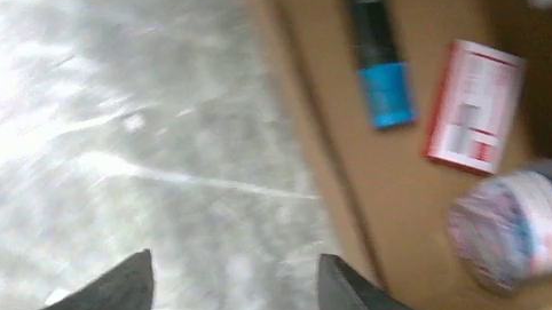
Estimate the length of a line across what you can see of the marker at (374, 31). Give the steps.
Physical size ≈ 2.0 cm
Edges: (355, 36), (391, 27)
Size in pixels = √((391 - 355)² + (36 - 27)²) = 37 px
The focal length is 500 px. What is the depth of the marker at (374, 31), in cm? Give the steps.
Depth = focal length × physical size / size in pixels = 500 × 2.0 / 37 = 27.0 cm
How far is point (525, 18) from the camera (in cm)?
29.7
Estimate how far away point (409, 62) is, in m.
0.29
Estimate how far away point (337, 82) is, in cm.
28.5
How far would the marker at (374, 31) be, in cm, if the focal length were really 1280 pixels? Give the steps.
Depth = focal length × physical size / size in pixels = 1280 × 2.0 / 37 = 69.2 cm
